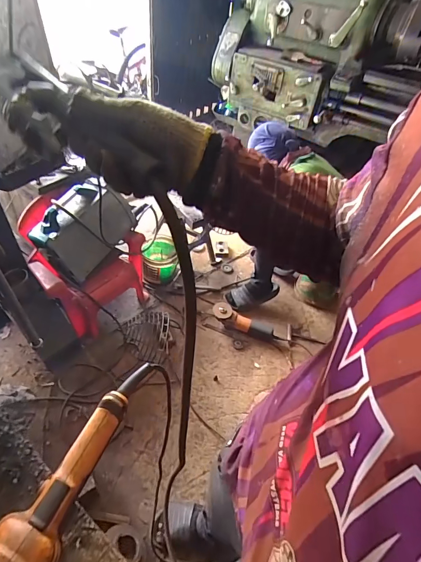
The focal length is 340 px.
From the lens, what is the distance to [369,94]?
170.2cm

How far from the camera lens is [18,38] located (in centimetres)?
72.9

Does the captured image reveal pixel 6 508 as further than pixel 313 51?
No

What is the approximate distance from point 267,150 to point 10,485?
1.34 metres

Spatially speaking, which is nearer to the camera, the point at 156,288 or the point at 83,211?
the point at 83,211

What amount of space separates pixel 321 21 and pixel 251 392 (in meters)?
1.77

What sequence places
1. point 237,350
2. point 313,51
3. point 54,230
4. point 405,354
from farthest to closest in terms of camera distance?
point 313,51
point 237,350
point 54,230
point 405,354

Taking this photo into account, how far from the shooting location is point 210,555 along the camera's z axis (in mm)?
1025

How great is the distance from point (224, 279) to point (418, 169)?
1.60m

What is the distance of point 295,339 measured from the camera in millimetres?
1558

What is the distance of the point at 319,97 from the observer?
5.938 feet

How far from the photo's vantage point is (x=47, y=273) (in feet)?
4.14

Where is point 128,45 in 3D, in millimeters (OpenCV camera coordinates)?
(-571, -1643, 2241)

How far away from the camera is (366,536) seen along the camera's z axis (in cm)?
20.3

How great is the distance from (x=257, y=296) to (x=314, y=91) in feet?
3.69

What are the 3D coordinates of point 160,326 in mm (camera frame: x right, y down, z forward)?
(-215, 192, 1457)

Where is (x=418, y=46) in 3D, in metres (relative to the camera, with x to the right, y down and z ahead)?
(0.907, -1.032, 1.499)

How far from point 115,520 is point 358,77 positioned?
2081mm

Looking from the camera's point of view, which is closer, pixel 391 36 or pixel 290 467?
pixel 290 467

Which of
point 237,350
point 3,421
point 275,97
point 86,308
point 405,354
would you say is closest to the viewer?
point 405,354

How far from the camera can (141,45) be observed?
2225 millimetres

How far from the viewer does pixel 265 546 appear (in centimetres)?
28.8

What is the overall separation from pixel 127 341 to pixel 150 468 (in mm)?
487
